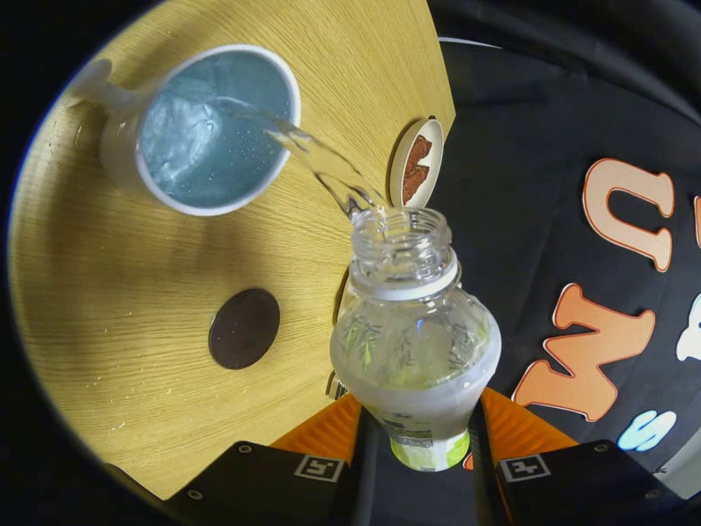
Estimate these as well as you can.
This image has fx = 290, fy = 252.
<question>Guess how far the dark round coaster at x=244, y=327 is from the lens. In centimeters, please.</question>
<answer>28.2 centimeters</answer>
<question>At what distance from the camera does the small round white dish at x=416, y=163 appear, in centimeters?</question>
<answer>47.5 centimeters</answer>
<question>How far from the camera would you say the white cup at x=207, y=128 is, in centimeters?</question>
<answer>14.3 centimeters</answer>
<question>Looking at this photo, what's the depth of the point at x=320, y=448, in centimeters?</question>
<answer>8.5 centimeters</answer>
<question>The small round white dish at x=416, y=163 and the white cup at x=207, y=128: distance, in centimeters?</question>
<answer>40.5 centimeters</answer>
<question>What distance is the point at x=470, y=346 from the camera at, in centimeters?</question>
<answer>8.0 centimeters</answer>
<question>Tell me the distance from the viewpoint to the point at x=613, y=196. In centimeters, please.</question>
<answer>48.7 centimeters</answer>
